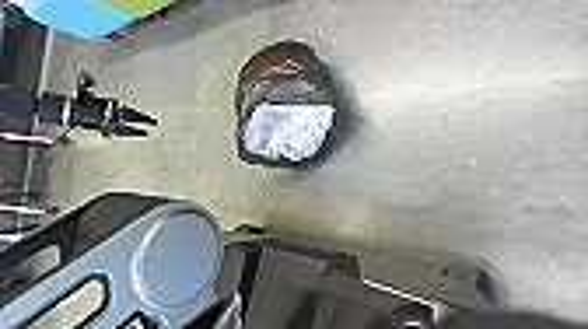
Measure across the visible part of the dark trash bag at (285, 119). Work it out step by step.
Physical span ≈ 32.7 cm
Edges: (285, 43), (285, 166)
Span in pixels = 166 - 43 = 123 px
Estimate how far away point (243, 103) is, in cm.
79.4
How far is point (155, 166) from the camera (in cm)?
145.0
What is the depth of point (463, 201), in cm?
67.0
